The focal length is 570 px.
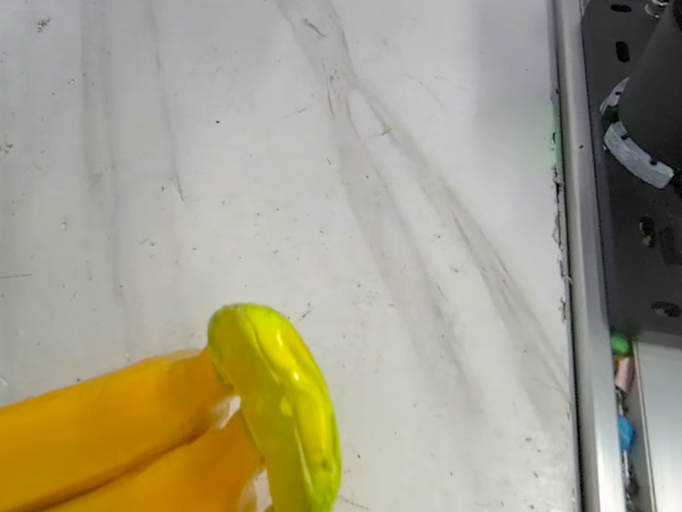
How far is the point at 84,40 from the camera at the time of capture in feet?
1.089

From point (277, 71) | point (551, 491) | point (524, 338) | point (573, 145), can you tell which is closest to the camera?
point (551, 491)

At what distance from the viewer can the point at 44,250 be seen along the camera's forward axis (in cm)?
25.2

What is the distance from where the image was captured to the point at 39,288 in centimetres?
24.1

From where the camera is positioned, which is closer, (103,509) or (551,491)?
(103,509)

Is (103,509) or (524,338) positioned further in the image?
(524,338)

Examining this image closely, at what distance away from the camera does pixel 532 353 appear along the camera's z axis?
0.767 feet

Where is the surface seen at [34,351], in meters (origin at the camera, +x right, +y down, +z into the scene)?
(-0.129, 0.037, 0.225)

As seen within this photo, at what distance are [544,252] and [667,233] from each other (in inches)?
1.86

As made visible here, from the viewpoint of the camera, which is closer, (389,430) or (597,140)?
(389,430)

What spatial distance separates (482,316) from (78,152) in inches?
8.33

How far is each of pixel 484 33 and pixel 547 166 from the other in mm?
96

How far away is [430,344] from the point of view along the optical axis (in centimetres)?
23.5

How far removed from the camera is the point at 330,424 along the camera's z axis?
0.320 feet

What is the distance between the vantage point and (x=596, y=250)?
0.860 ft

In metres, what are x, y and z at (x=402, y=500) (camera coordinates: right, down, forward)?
(0.021, 0.080, 0.203)

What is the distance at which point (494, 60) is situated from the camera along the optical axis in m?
0.326

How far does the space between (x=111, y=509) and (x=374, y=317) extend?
0.402 ft

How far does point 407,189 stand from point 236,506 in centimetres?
16.7

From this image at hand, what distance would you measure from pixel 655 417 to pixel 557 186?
0.105m

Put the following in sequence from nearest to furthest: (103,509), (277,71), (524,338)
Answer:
(103,509) → (524,338) → (277,71)

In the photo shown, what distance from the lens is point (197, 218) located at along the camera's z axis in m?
0.264

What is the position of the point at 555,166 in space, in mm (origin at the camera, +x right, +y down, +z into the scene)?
(101, -40, 287)
